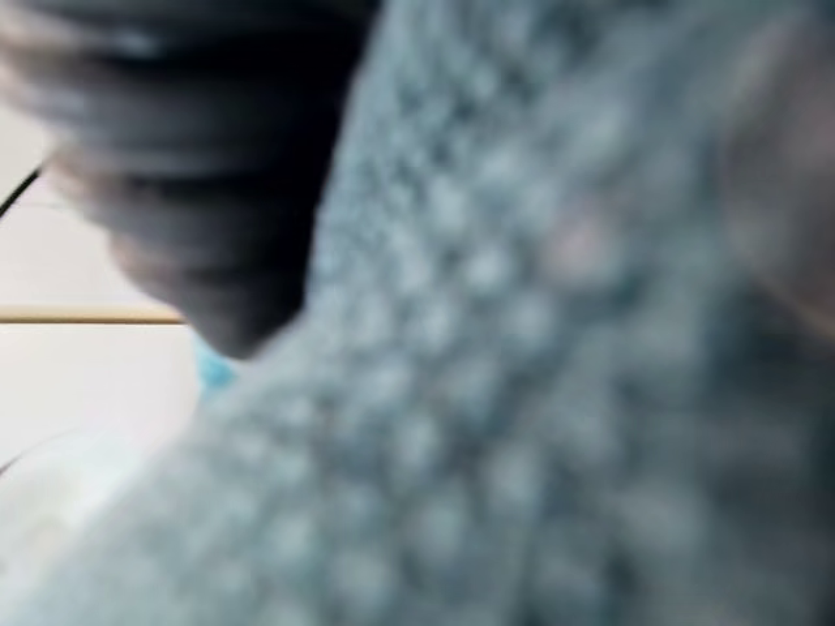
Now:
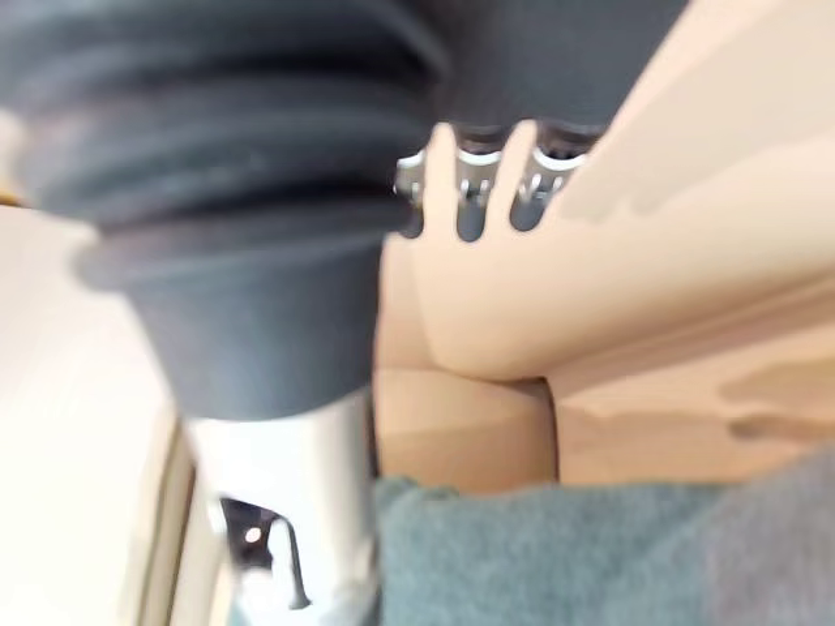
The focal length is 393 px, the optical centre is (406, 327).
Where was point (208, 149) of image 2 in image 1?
moved
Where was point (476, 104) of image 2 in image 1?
moved
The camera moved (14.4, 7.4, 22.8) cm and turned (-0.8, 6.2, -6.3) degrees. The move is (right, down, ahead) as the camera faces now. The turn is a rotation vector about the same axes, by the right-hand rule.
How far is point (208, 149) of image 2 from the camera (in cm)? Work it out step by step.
Same point in image 1: it moved, so can't triangulate
Estimated depth: about 4.3 cm
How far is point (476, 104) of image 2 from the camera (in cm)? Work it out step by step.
Same point in image 1: it moved, so can't triangulate
Estimated depth: about 7.4 cm
